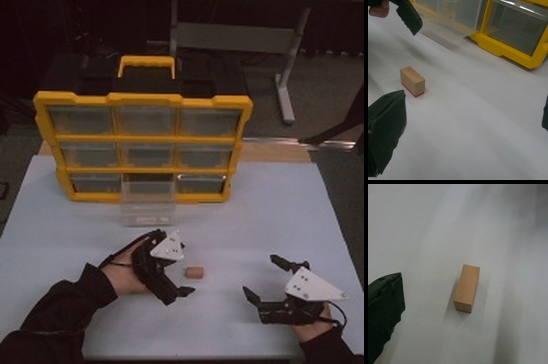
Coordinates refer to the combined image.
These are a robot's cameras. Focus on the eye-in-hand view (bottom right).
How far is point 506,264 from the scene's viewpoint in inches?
6.70

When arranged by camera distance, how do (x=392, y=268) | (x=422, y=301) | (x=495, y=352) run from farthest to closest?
(x=392, y=268) → (x=422, y=301) → (x=495, y=352)

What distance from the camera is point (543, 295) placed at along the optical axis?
0.151m

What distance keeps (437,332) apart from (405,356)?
0.102 ft

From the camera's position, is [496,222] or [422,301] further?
[496,222]

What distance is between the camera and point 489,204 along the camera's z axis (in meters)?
0.216

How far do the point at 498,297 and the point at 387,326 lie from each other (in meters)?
0.105

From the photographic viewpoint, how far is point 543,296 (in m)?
0.151

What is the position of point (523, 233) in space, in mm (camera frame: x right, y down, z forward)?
(77, -47, 189)

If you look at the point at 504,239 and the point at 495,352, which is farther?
the point at 504,239

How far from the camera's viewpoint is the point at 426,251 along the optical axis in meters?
0.185

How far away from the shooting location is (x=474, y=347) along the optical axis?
0.134m

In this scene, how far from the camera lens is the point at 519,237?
0.613 feet

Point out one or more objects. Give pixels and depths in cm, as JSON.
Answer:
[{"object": "block", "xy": [467, 287], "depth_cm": 13.4}]

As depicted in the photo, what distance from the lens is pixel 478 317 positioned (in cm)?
14.6

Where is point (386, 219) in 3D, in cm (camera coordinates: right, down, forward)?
(-9.3, -7.1, 21.5)

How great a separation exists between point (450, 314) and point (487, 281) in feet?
0.157

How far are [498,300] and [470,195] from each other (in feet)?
0.513
